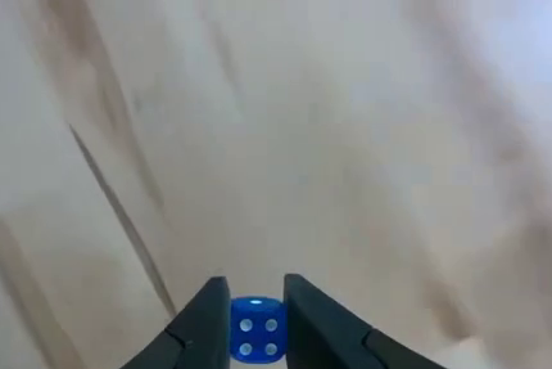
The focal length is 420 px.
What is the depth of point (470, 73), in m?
0.14
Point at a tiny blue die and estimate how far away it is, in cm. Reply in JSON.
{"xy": [257, 329], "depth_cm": 10.1}
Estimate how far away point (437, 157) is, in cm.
14.2
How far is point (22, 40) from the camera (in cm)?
13.6
